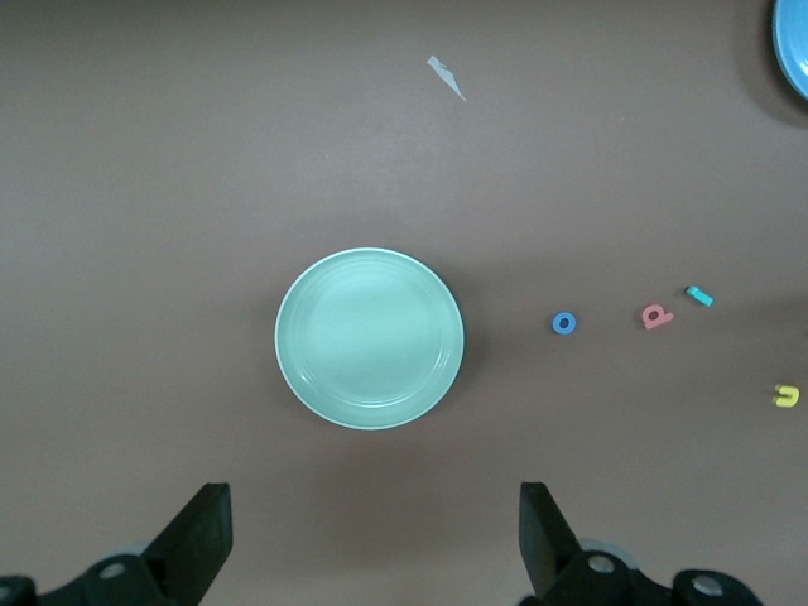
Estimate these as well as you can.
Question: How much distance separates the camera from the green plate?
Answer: ~53.1 centimeters

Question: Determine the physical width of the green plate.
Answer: ~19.6 centimeters

